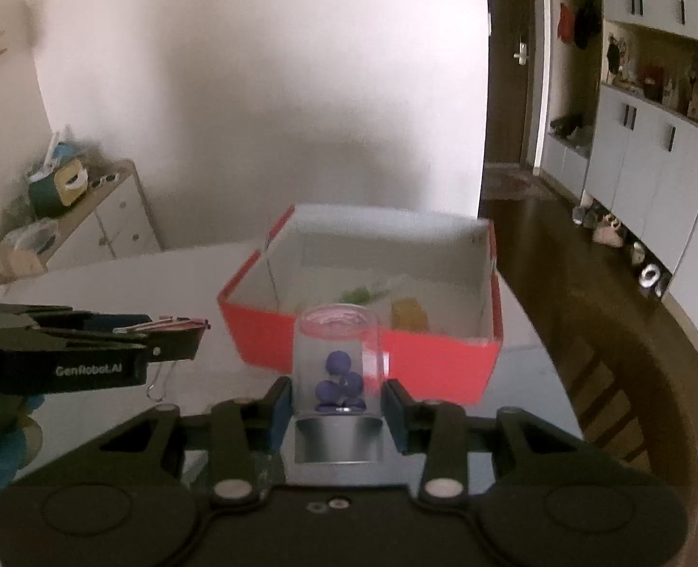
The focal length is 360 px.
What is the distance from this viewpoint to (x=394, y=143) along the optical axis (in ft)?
3.702

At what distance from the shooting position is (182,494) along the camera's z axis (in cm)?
5.3

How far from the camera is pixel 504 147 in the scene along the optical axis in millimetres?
2638

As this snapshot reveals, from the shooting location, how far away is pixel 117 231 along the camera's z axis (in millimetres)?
979

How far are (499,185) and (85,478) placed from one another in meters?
2.782

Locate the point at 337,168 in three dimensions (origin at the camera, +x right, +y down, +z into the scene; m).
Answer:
(-0.037, -0.392, 1.175)

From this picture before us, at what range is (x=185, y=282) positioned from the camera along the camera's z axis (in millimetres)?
544

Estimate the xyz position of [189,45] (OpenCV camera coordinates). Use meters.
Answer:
(-0.490, -0.754, 0.850)

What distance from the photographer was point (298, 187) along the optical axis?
3.966 ft

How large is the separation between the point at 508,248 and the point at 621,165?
0.940m

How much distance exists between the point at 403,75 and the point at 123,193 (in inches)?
39.15

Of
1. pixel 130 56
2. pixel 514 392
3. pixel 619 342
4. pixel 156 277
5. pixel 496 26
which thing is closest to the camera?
pixel 514 392

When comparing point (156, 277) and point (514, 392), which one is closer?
point (514, 392)

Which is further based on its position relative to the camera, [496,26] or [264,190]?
[496,26]

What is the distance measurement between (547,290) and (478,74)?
1.072 metres

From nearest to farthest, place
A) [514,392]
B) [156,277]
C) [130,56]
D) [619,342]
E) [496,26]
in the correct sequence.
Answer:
[514,392], [619,342], [156,277], [130,56], [496,26]

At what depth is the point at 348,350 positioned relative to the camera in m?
0.136

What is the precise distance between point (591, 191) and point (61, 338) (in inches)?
103.67

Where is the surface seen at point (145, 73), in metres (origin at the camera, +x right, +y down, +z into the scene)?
(-0.656, -0.700, 0.878)

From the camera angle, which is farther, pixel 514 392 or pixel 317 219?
pixel 317 219

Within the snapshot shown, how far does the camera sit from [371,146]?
1.131 m

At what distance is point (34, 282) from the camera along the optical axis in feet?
1.983

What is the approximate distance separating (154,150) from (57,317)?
1.124 m
